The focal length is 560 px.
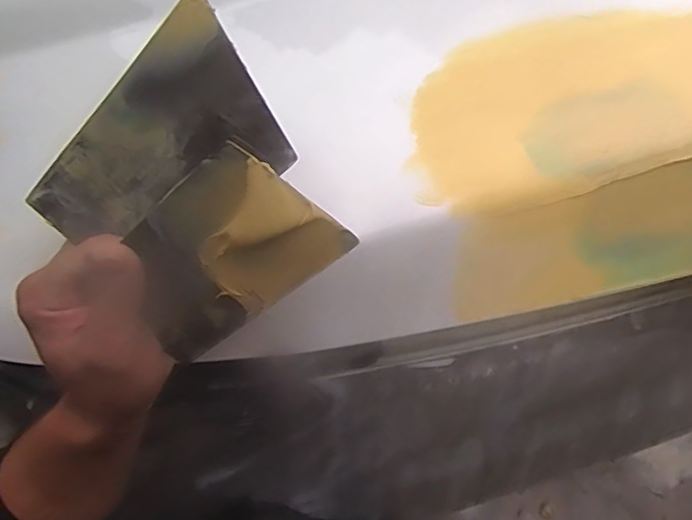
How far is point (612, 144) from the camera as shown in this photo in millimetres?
318

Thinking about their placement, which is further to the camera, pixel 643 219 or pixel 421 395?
pixel 421 395

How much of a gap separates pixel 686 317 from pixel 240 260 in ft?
1.112

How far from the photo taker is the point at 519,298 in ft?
1.116

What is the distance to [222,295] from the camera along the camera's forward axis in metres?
0.256

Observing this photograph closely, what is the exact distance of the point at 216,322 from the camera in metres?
0.267

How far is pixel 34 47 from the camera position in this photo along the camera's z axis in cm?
39.2

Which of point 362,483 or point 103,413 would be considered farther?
point 362,483

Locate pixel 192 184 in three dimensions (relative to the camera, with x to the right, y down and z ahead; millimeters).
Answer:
(-58, -29, 213)

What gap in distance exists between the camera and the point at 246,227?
22.4 cm

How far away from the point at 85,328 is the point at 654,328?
37.8 cm

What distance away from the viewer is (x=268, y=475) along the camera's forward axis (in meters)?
0.520

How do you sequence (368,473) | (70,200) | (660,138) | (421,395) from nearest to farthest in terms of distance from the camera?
1. (70,200)
2. (660,138)
3. (421,395)
4. (368,473)

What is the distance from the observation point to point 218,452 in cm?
47.7

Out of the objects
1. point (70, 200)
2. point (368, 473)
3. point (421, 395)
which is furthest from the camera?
point (368, 473)

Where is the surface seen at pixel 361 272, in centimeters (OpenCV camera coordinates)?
(0.9, 0.7, 32.9)

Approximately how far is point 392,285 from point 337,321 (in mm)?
40

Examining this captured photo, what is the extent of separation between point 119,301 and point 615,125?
281mm

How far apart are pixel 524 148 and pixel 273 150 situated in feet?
0.536

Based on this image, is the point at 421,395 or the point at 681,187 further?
the point at 421,395

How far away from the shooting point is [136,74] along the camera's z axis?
22.2cm

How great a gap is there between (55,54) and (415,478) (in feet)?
1.506

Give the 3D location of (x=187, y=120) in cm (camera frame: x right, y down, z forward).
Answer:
(-6.4, -5.6, 22.6)
